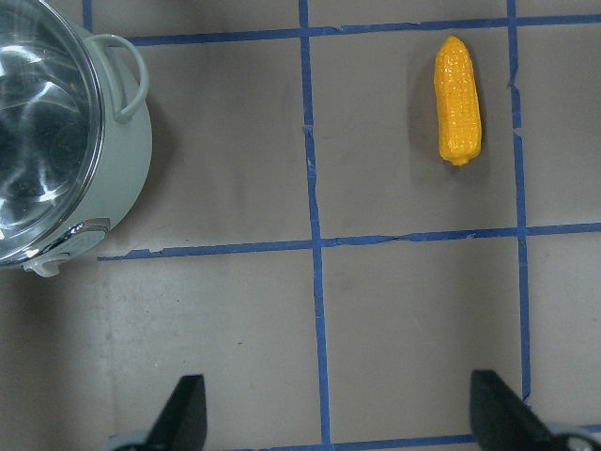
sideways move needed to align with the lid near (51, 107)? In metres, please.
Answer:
Left 0.246m
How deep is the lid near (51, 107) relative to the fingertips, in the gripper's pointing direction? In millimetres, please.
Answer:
257mm
